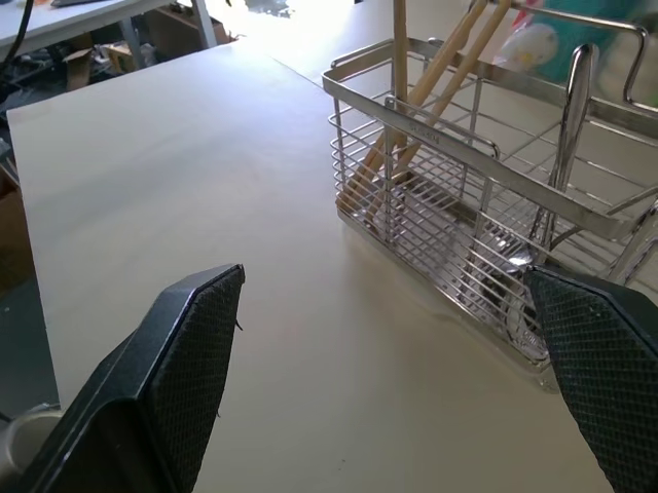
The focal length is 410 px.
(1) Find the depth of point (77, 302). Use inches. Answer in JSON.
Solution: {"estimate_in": 13.3}
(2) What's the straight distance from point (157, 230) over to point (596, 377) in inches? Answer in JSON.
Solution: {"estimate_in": 15.1}
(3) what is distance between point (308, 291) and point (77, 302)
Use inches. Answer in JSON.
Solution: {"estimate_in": 7.8}
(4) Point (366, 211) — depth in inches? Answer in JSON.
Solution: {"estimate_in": 14.1}
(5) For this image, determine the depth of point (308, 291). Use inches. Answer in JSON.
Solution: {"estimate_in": 12.6}
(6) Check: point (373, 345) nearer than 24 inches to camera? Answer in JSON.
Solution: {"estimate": true}
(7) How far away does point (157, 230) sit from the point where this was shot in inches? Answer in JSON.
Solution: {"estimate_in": 15.4}
